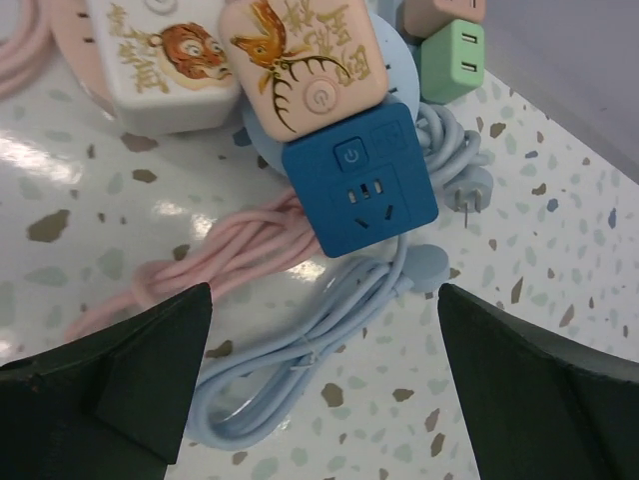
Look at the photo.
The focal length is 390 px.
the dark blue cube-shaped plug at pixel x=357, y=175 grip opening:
0.06 m
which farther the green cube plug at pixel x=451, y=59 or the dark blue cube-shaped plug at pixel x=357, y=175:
the green cube plug
